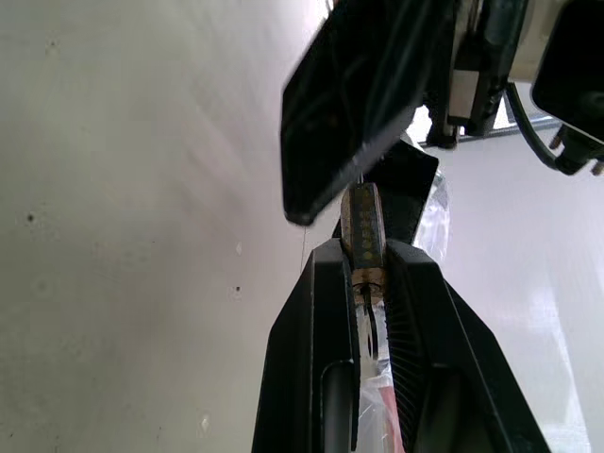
depth of point 241,114
No need to be exact. 28 centimetres.
Let me know the depth of point 133,398. No need to be exact. 15 centimetres.
how far apart point 529,53 and point 478,112
No need to be exact. 2 centimetres.
How far off is point 133,398 from point 241,114? No need to be exact. 20 centimetres.
What depth would a depth sensor at the camera report for point 529,53? No need to be exact. 11 centimetres.
Check whether the distance from the camera to point 419,153 is below 23 centimetres. Write 1 for yes and 0 for no. 1
Relative to point 378,295, how far back does point 207,424 sit? No need to be exact. 10 centimetres.
how far away is point 478,112 from the camera in this shot
No need to be exact. 11 centimetres.
